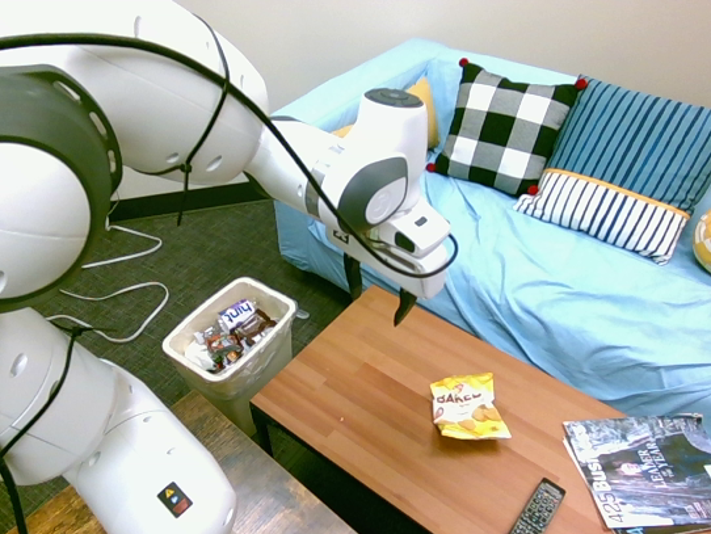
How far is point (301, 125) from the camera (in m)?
0.60
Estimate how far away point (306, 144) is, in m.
0.57
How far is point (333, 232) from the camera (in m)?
0.78
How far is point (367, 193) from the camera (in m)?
0.54
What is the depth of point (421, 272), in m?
0.68
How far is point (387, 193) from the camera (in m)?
0.57
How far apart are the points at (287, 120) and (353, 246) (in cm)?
21.8
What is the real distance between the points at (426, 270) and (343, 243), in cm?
16.0
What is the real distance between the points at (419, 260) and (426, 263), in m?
0.01
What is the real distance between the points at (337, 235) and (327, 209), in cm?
21.2
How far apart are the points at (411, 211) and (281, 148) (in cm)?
18.7
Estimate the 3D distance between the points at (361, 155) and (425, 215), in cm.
15.7
